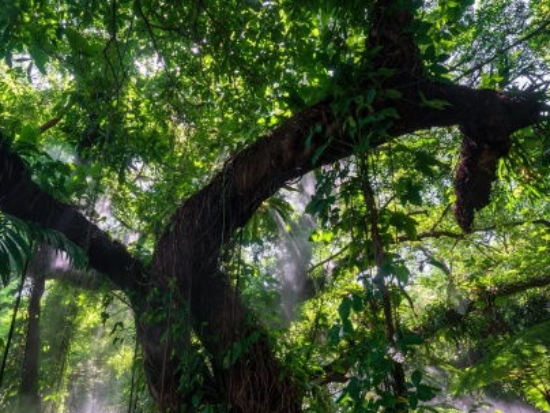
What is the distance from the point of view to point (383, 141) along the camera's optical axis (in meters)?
2.21

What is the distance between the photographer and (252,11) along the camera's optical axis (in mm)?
2729

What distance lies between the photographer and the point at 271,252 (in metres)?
5.13

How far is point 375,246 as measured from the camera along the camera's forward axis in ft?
6.54

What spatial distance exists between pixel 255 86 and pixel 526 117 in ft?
5.23

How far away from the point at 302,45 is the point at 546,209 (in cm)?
362

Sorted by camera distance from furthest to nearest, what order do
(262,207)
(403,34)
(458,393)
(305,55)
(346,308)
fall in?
(458,393) > (262,207) > (305,55) > (403,34) > (346,308)

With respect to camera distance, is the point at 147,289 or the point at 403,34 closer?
the point at 403,34

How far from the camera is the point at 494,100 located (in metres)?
2.39

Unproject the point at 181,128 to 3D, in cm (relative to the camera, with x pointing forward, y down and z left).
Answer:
(335, -64, 78)

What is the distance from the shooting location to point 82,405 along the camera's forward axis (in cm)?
720

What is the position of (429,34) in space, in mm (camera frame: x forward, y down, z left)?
(2267, -910, -810)

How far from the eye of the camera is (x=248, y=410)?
2453 millimetres

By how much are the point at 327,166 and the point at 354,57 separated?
2.08 ft

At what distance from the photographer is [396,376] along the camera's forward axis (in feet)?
5.94

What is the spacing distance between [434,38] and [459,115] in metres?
0.44

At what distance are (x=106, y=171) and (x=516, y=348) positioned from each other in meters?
3.73

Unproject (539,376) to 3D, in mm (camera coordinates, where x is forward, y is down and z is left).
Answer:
(3710, 1467, -2261)

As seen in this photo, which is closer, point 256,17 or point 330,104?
point 330,104

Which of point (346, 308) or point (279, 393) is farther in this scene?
point (279, 393)

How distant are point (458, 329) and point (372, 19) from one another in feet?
13.8

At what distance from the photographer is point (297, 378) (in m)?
2.68

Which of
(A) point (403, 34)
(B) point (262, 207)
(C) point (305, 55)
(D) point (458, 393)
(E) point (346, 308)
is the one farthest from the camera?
(D) point (458, 393)
